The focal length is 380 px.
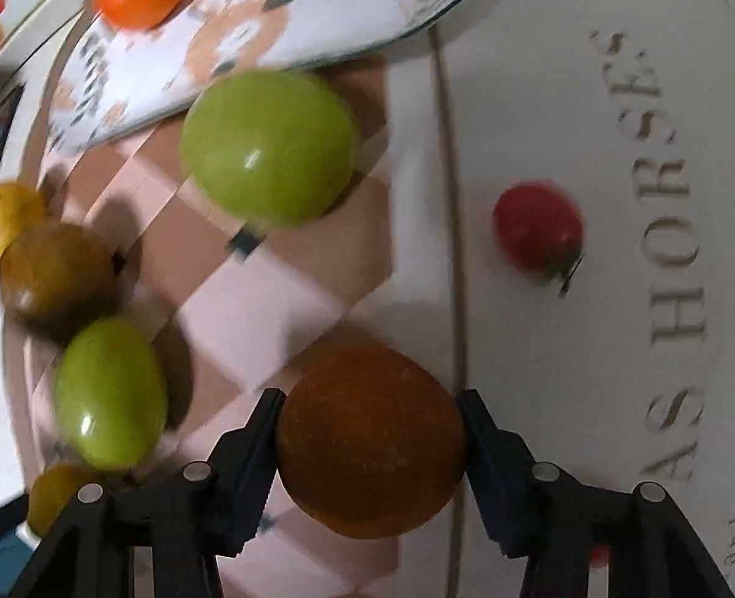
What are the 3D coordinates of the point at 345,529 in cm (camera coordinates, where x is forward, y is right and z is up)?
(9.0, -0.6, -6.3)

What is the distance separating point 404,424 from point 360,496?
2.2 centimetres

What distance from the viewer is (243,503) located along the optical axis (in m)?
0.07

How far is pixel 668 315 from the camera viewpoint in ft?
0.36

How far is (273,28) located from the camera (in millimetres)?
148

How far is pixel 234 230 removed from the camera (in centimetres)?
15.2

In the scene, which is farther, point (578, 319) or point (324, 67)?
point (324, 67)

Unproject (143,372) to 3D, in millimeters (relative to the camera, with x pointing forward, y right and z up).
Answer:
(131, -89, -29)

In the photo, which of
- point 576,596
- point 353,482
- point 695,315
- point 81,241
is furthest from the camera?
point 81,241

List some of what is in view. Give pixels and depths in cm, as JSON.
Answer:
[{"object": "mat", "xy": [585, 119], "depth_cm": 12.1}]

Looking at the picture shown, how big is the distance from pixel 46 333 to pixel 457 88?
0.676 ft

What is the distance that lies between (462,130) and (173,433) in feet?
0.60

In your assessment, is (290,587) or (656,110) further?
(290,587)

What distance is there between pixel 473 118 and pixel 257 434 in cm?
13.1

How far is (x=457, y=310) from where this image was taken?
0.13 m

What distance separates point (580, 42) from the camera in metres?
0.12

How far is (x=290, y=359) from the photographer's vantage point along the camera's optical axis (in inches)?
5.64

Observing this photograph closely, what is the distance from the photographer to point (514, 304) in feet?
0.41
